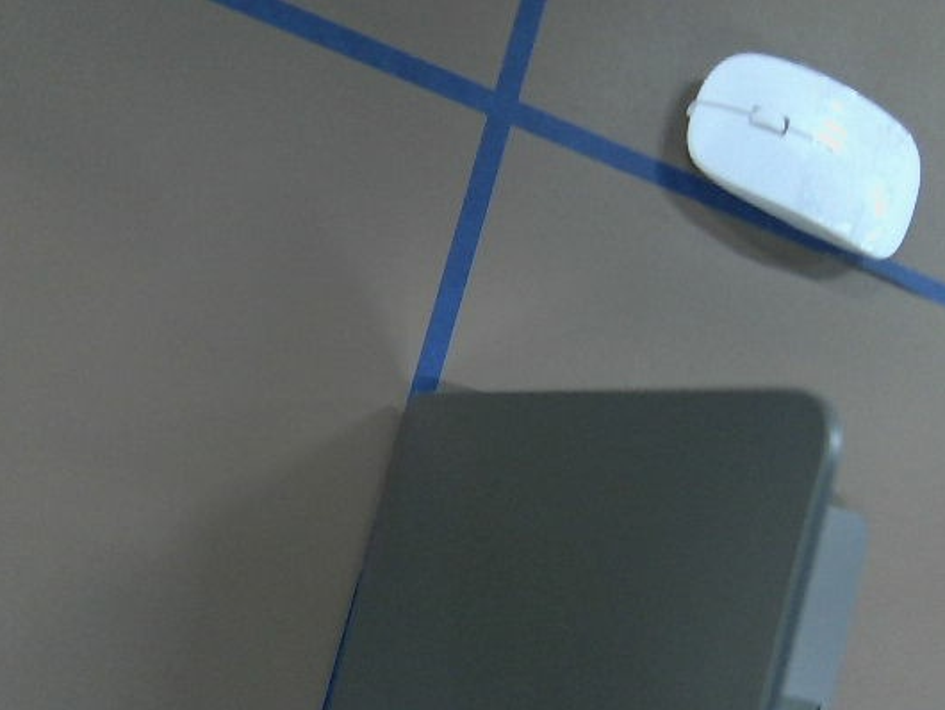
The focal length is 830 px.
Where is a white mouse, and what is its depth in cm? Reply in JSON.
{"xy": [785, 136], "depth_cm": 32.4}
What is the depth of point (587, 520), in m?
0.166
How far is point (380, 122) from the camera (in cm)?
30.6
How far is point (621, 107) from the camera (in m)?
0.331
